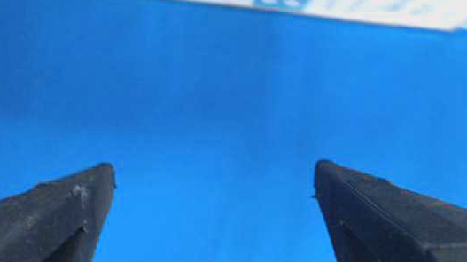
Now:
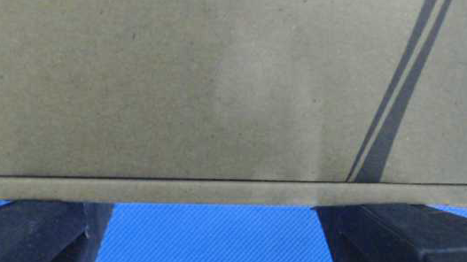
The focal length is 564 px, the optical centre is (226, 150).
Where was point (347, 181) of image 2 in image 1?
out of view
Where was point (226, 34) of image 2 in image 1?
out of view
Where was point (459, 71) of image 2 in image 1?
out of view
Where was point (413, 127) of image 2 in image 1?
out of view
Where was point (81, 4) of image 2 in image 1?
out of view
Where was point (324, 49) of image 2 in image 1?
out of view
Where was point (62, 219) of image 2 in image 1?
on the gripper
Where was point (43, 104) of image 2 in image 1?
out of view
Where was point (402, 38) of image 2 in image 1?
out of view
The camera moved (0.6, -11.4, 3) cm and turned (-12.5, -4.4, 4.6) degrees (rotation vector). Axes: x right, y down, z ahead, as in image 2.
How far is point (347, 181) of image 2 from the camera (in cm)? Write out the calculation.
Same point in image 1: out of view, so can't triangulate
Estimated depth ≈ 13.2 cm
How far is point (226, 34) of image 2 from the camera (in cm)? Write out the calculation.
Same point in image 1: out of view, so can't triangulate
Estimated depth ≈ 12.6 cm
